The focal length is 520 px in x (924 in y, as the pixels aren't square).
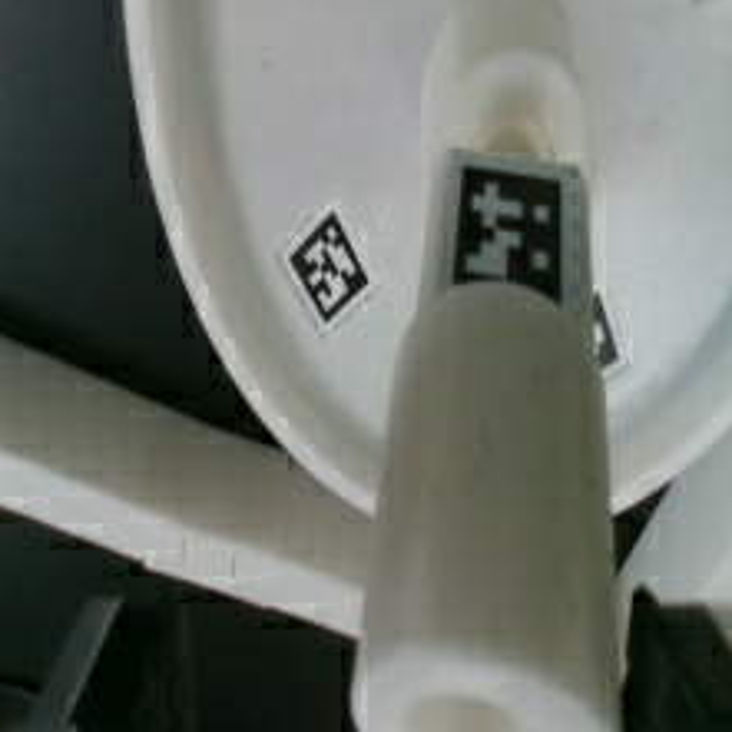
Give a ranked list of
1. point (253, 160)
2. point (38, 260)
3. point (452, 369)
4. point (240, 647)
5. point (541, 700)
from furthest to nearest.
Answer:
1. point (240, 647)
2. point (38, 260)
3. point (253, 160)
4. point (452, 369)
5. point (541, 700)

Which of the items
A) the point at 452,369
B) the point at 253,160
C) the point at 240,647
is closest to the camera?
the point at 452,369

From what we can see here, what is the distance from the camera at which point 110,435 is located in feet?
0.663

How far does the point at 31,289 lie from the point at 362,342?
0.126 meters

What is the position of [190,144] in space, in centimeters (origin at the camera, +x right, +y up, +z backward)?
(-5.6, 4.0, -16.9)

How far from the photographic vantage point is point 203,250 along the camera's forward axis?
18.1 centimetres

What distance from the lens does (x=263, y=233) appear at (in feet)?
0.593

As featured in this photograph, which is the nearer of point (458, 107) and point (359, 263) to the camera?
point (458, 107)

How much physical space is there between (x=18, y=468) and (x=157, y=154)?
0.281 ft

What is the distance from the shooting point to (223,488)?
21.1cm

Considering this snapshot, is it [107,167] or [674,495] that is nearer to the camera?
[107,167]

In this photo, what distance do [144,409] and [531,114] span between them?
6.20 inches

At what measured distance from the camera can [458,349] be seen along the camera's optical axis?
97 mm

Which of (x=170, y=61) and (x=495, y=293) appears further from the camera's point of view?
(x=170, y=61)

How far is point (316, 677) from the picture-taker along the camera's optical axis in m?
0.299

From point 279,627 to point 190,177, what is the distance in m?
0.159

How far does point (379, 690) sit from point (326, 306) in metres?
0.117

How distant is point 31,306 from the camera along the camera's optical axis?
204 mm

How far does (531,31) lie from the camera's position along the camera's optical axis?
142 mm

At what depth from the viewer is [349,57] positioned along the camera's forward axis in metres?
0.154

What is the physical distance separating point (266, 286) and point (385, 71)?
0.208ft

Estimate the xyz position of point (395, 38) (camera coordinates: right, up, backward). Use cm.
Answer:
(0.9, 5.3, -15.1)

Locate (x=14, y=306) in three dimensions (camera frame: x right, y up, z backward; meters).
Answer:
(-0.136, 0.013, -0.205)
